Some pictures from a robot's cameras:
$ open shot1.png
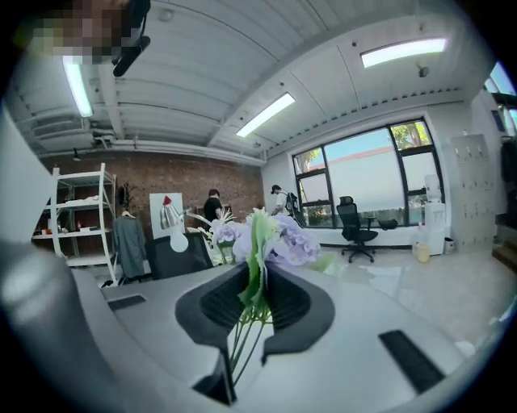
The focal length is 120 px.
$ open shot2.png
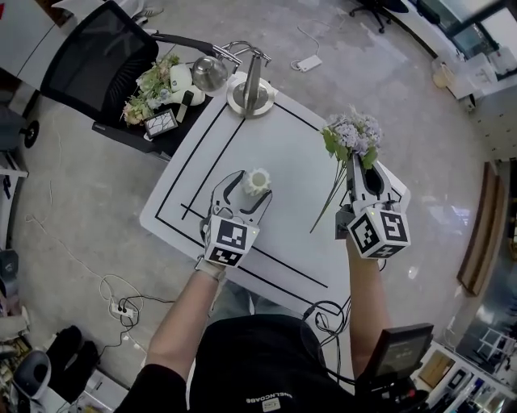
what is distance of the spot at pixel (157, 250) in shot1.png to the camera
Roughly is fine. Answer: 0.7 m
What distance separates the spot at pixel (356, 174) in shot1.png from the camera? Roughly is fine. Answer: 2.3 m
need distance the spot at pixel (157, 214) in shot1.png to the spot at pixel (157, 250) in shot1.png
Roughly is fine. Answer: 1.2 m
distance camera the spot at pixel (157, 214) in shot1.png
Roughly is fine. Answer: 1.6 m
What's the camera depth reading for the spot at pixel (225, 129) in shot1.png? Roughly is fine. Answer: 2.1 m
